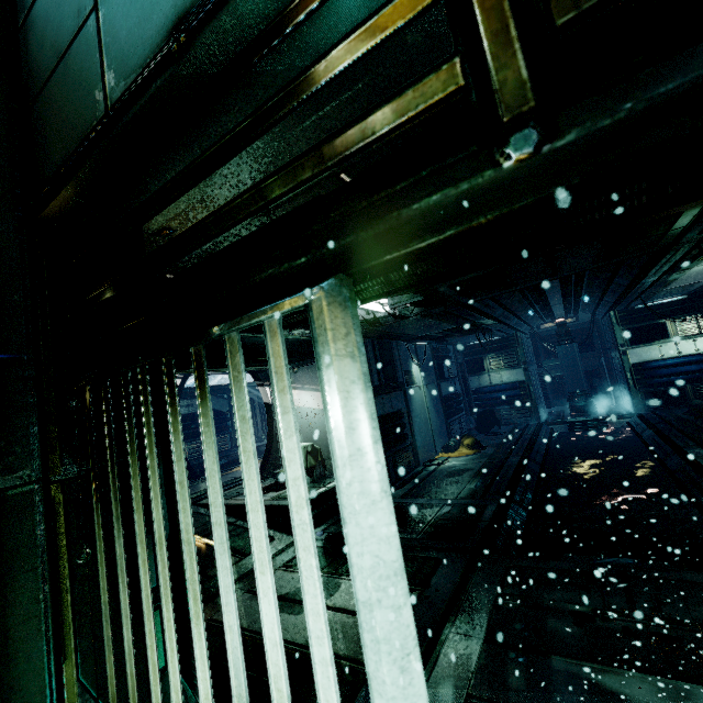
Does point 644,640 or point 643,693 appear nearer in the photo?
point 643,693

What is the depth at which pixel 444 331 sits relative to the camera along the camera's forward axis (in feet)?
40.0

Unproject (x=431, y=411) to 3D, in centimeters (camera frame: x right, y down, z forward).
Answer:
(316, 238, 1397)

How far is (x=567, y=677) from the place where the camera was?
3.03 metres

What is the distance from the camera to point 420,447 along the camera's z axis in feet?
40.5

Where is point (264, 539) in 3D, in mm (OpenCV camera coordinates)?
(-219, 473, 882)

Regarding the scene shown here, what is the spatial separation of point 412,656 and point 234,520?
862 centimetres

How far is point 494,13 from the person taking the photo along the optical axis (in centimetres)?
59

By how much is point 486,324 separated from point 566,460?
5.34 meters

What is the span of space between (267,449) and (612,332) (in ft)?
50.2

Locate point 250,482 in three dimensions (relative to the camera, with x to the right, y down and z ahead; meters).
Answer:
(-0.26, 0.34, 0.91)

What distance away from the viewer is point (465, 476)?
995 centimetres

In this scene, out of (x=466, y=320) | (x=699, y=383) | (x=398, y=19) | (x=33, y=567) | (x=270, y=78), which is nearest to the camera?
(x=398, y=19)

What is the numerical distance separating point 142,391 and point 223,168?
5.70 feet

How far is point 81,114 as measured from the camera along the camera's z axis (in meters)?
1.24

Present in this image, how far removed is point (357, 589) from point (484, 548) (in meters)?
6.04

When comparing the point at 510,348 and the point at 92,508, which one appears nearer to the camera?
the point at 92,508

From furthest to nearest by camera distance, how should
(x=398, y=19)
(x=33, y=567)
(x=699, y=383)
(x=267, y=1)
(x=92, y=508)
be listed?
(x=699, y=383)
(x=92, y=508)
(x=33, y=567)
(x=267, y=1)
(x=398, y=19)

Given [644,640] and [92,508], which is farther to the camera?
[644,640]

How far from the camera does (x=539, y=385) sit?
64.5 ft

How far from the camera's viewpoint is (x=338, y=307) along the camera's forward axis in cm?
80

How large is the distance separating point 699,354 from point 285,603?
17.4 m

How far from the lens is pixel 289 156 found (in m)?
2.29
